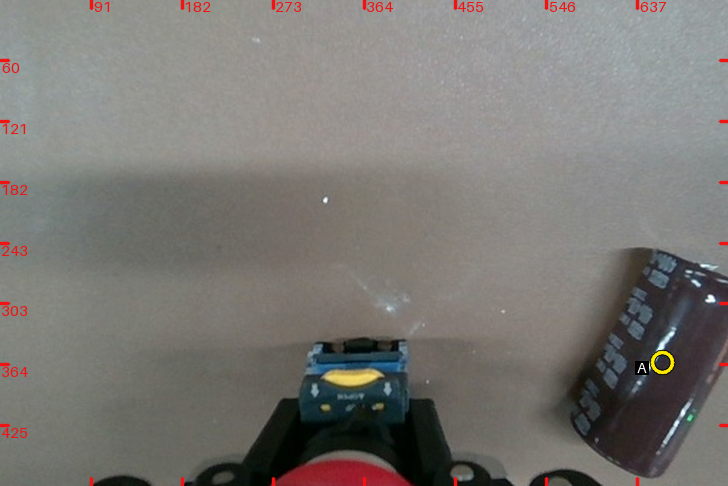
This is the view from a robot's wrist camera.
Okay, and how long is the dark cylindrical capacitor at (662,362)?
6.1 centimetres.

